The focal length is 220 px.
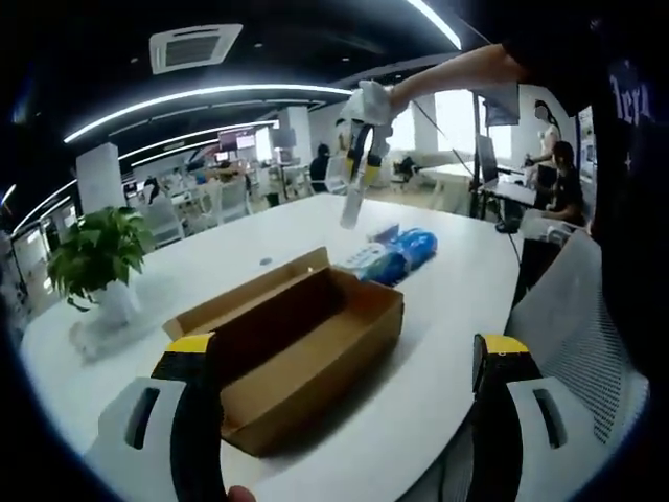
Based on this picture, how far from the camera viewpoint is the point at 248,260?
0.630 m

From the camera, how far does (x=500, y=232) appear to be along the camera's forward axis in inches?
25.41

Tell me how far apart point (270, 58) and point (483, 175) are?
4.274m

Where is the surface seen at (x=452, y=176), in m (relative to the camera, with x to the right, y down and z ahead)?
(1.094, -0.660, 1.977)

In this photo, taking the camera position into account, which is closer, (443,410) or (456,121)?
(443,410)

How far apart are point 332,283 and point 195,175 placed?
5.968 m

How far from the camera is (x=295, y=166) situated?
4.120m

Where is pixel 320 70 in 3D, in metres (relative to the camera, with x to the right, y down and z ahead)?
(-0.539, -3.944, 3.969)

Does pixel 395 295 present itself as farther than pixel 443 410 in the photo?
Yes

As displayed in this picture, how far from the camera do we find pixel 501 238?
0.603 meters

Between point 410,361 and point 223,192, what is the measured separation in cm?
230.9

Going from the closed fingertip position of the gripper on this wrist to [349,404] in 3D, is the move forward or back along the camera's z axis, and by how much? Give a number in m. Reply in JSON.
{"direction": "forward", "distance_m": 0.106}

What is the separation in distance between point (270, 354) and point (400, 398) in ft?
0.696

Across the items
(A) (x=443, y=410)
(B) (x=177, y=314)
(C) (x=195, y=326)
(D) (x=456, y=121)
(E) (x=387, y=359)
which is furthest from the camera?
(D) (x=456, y=121)

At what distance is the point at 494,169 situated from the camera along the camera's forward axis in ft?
2.996

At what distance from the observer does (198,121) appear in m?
4.606

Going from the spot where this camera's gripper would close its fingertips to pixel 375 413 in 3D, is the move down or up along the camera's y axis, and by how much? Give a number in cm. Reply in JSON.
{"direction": "down", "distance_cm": 16.5}

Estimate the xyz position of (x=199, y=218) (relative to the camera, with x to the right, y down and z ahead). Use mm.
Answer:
(-1707, -277, 2200)

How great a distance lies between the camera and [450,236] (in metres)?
0.657

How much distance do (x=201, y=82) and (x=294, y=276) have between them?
4517 mm

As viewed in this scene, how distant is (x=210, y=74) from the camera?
8.586 ft

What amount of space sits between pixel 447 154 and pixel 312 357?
16.489 feet

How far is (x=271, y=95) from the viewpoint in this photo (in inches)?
183.62

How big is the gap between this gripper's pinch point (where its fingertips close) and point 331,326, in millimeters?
262

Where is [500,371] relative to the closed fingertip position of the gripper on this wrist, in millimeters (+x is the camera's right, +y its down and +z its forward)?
(65, 2, -64)

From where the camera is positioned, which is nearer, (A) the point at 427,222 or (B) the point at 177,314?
(B) the point at 177,314

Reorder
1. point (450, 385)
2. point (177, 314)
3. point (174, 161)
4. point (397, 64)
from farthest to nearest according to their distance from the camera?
point (174, 161)
point (397, 64)
point (177, 314)
point (450, 385)
